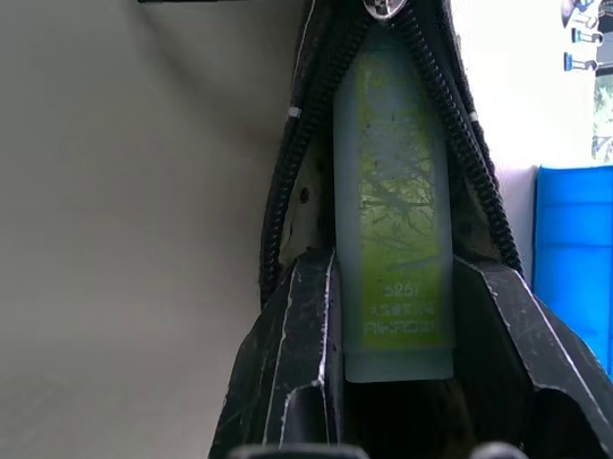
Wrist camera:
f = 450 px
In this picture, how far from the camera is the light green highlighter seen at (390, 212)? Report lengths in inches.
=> 3.5in
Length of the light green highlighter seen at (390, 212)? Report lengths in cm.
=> 6.7cm
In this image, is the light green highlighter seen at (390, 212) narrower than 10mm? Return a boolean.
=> false
